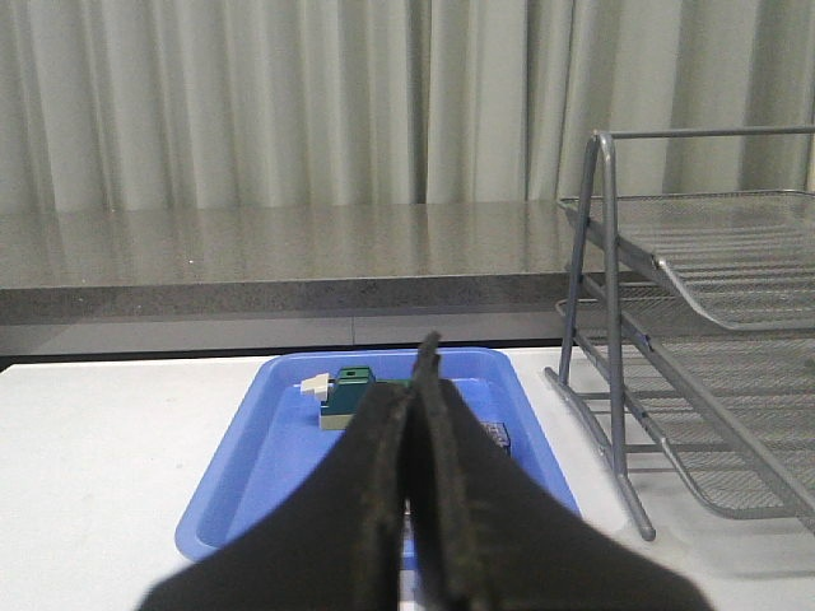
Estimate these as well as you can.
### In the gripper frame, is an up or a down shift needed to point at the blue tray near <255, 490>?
down

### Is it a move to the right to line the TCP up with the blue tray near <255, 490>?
no

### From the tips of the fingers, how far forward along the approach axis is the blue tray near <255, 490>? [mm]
approx. 297 mm

